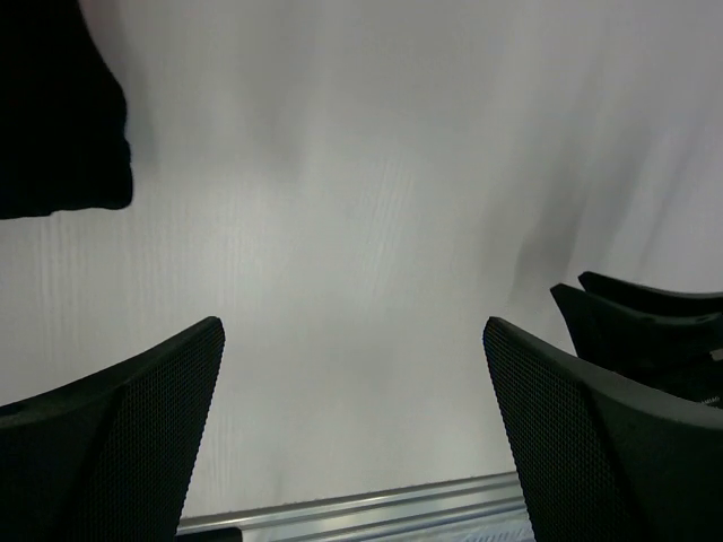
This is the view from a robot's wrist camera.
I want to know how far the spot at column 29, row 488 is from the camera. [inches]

That's 2.4 inches.

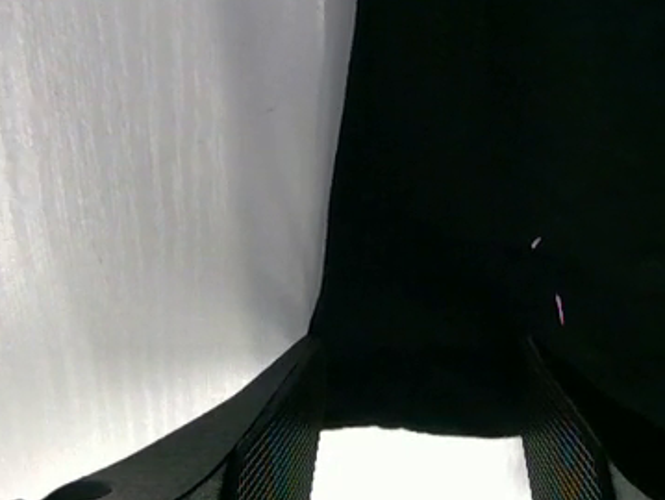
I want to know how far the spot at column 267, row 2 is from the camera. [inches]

That's 4.6 inches.

